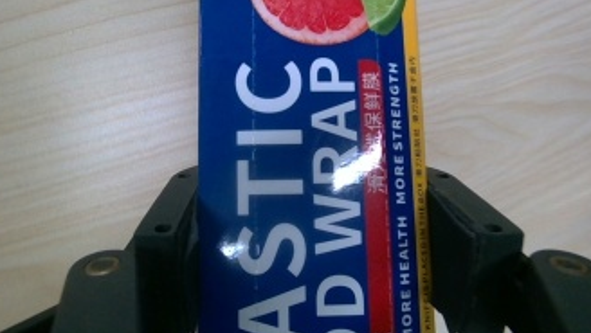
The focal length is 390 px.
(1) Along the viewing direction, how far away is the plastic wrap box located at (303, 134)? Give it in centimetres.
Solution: Estimated at 8.8 centimetres.
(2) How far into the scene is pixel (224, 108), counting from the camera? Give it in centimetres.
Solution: The depth is 8.7 centimetres.
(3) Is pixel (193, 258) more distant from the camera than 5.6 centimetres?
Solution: Yes
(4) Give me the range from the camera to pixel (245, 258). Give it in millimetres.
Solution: It's about 83 millimetres away.
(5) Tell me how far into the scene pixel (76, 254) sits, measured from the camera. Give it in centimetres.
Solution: 17.5 centimetres, roughly.
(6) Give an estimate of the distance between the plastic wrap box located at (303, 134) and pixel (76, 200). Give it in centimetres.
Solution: It comes to 13.7 centimetres.
